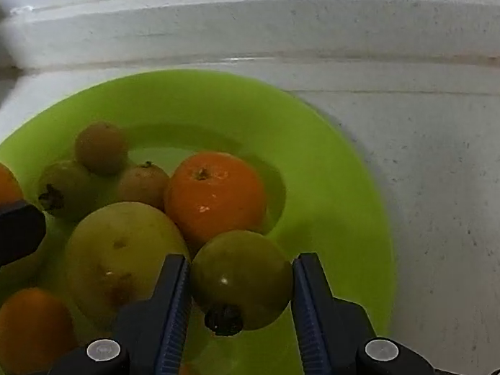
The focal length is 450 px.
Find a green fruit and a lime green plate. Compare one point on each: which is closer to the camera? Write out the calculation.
Green fruit: pixel (242, 278), depth ≈ 10.9 cm
Lime green plate: pixel (350, 170), depth ≈ 18.8 cm
Compare the depths: 10.9 < 18.8
Closer to the camera: green fruit
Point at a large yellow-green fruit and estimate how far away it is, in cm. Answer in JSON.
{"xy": [119, 257], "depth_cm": 13.9}
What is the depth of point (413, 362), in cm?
7.2
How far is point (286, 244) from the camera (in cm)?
18.2
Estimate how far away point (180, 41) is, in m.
0.27
